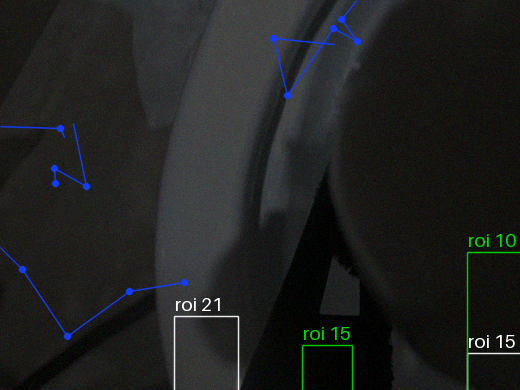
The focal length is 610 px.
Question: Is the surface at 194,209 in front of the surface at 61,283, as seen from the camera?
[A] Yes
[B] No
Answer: A

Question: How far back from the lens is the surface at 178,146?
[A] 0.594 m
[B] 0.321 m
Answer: B

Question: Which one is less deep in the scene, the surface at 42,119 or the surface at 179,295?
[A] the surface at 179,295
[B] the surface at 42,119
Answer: A

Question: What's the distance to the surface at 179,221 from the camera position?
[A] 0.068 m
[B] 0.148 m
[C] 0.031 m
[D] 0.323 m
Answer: D

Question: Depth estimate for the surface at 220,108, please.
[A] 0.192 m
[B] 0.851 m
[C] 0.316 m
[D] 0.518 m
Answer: C

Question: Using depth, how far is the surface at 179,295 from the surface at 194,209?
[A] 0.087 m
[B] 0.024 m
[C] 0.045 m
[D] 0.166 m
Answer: C

